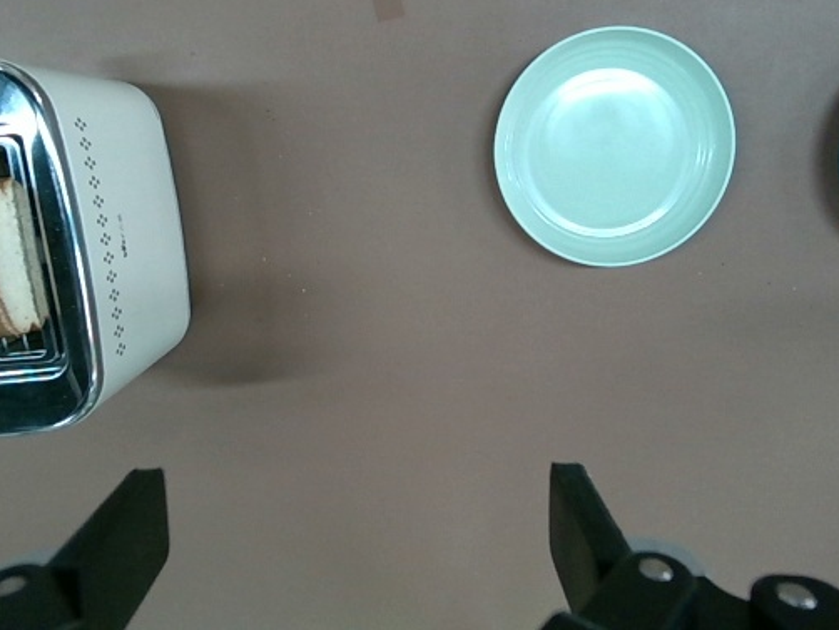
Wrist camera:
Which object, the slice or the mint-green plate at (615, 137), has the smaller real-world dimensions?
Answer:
the slice
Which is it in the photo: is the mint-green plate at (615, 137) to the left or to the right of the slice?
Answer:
right
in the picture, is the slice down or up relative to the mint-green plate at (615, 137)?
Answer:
down
